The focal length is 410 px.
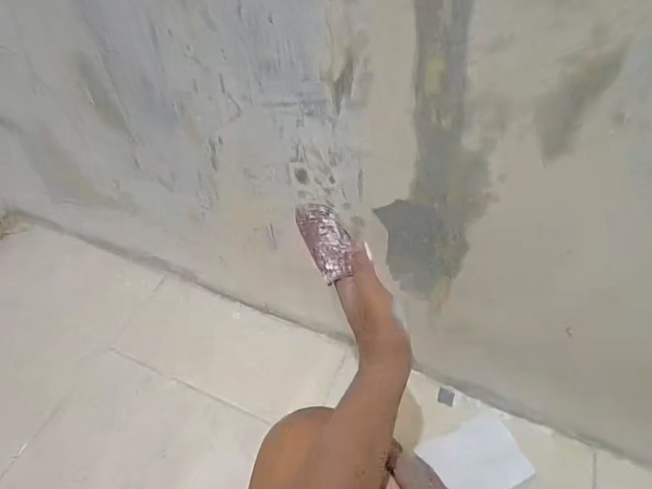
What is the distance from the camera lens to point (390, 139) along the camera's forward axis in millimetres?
377

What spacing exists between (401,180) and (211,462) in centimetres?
59.8

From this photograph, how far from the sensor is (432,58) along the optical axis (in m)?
0.308

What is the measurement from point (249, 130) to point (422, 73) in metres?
0.203

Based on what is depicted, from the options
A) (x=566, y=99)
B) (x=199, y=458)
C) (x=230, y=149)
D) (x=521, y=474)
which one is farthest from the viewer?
(x=199, y=458)

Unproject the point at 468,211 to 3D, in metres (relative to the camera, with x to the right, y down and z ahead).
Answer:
(0.140, -0.032, 0.401)

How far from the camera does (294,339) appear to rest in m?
0.736

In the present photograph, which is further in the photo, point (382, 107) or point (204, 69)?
point (204, 69)

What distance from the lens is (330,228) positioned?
1.341 ft

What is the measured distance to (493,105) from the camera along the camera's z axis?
0.314 metres

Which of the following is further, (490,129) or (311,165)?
(311,165)

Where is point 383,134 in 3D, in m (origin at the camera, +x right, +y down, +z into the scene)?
(0.053, -0.102, 0.377)

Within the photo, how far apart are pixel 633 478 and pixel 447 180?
1.805 feet

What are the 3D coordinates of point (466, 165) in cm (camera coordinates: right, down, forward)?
(12.6, -7.1, 36.4)

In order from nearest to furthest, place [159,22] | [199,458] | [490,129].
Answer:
1. [490,129]
2. [159,22]
3. [199,458]

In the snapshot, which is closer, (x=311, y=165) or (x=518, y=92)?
(x=518, y=92)

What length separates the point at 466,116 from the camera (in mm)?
329

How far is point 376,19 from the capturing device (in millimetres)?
304

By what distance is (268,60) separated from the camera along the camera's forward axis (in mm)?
372

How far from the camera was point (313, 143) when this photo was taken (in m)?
0.417

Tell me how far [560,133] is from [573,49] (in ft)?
0.216

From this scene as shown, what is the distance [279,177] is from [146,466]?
57.6 centimetres

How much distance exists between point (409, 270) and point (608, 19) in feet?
1.020
